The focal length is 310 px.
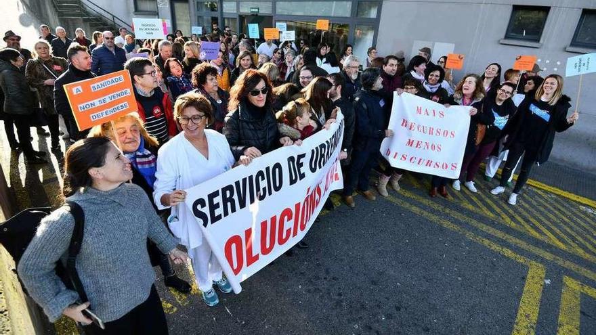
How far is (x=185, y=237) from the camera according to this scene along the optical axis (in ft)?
7.99

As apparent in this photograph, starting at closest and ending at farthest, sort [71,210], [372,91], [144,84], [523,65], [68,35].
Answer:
[71,210], [144,84], [372,91], [523,65], [68,35]

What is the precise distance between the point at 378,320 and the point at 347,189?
207 cm

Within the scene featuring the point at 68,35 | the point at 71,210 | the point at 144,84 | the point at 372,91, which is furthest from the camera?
the point at 68,35

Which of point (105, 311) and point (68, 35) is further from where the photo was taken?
point (68, 35)

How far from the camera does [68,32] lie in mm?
18500

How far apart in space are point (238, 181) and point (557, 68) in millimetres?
8015

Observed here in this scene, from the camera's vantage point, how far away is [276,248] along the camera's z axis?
123 inches

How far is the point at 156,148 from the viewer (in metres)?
3.29

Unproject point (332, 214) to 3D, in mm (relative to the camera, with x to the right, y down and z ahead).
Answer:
(486, 661, 4371)

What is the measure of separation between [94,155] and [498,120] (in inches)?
208

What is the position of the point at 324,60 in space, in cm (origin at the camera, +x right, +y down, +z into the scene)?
(68, -272, 796)

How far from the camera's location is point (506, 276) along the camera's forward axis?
3512 mm

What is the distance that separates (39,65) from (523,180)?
7.92 meters

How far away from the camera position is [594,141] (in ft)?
21.9

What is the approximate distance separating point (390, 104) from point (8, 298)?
4.52 metres

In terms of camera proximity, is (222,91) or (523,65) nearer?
(222,91)

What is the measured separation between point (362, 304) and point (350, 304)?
0.37 feet

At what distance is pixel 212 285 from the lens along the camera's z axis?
2918 millimetres

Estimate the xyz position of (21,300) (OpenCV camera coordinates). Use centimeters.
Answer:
(-174, 84, 197)

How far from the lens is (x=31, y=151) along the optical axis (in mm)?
4949

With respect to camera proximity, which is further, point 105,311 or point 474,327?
point 474,327

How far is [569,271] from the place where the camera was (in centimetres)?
371
